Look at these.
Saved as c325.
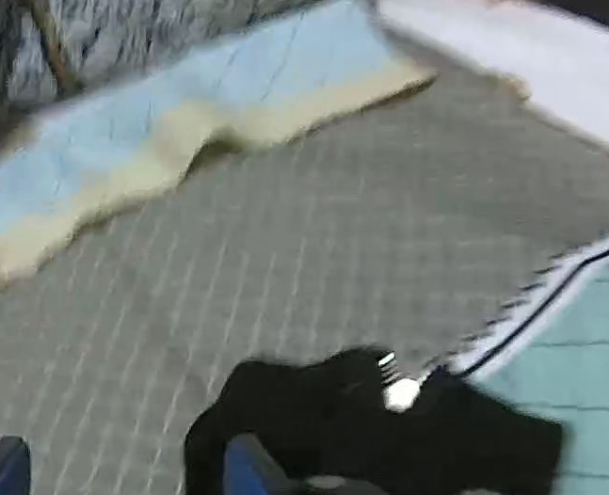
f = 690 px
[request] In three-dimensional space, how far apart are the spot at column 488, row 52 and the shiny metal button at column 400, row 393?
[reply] 9.2 inches.
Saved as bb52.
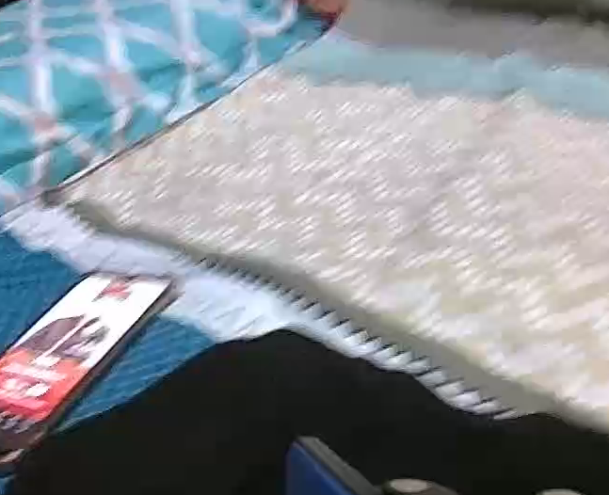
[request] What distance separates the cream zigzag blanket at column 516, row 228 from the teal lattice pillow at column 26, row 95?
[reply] 20.0 inches.
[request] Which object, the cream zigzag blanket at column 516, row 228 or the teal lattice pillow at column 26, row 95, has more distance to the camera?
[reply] The teal lattice pillow.
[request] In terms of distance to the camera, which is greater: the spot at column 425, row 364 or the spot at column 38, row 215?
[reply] The spot at column 38, row 215.
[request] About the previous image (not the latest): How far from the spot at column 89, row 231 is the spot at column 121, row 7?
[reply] 6.3 inches.
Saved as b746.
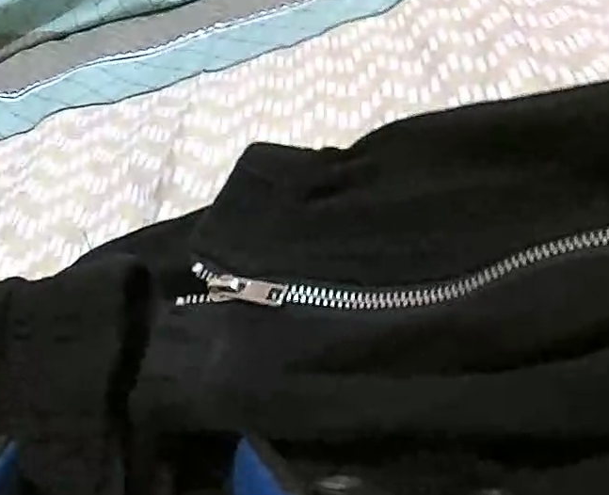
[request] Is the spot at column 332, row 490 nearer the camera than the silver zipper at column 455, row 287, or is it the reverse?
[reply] The spot at column 332, row 490.
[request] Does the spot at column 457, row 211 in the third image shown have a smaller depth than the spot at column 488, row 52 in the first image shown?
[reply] Yes.
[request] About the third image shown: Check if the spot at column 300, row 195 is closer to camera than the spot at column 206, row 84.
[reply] Yes.
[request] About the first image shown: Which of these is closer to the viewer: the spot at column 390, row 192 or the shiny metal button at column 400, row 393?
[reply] The shiny metal button at column 400, row 393.
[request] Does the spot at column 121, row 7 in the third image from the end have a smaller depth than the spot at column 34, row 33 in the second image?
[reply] Yes.
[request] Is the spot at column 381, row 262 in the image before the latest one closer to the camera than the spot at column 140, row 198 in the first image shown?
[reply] No.
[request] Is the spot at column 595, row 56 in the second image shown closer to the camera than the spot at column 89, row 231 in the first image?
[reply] No.
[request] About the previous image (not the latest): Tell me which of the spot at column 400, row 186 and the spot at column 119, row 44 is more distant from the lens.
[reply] The spot at column 119, row 44.
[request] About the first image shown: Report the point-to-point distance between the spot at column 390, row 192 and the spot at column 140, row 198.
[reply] 4.7 inches.
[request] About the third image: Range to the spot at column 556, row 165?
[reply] 8.4 inches.
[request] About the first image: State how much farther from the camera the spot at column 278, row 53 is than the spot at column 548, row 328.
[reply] 5.3 inches.
